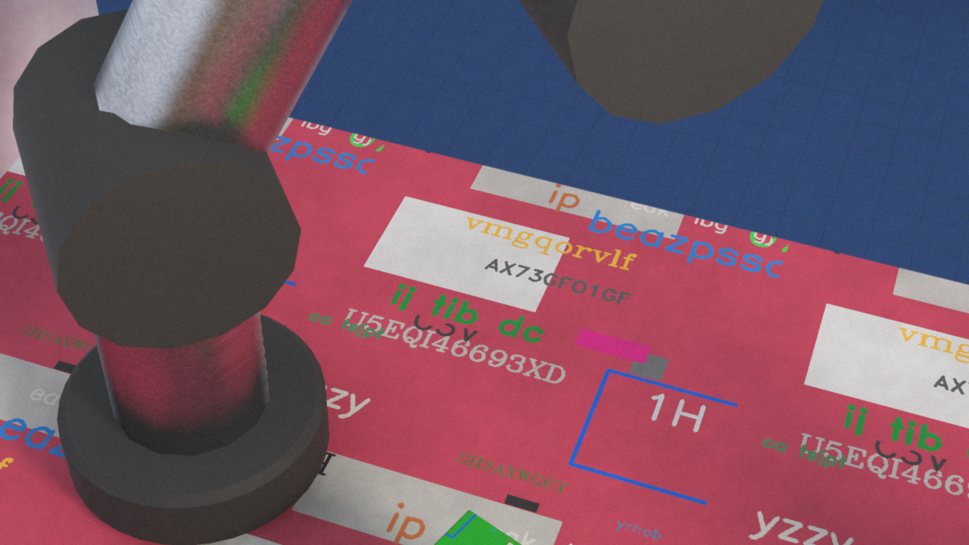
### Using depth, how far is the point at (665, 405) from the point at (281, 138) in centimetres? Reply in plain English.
Looks like 28.1 cm.

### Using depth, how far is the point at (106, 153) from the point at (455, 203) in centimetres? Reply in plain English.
Looks like 31.3 cm.

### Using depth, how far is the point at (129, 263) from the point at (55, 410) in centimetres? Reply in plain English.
Looks like 19.7 cm.

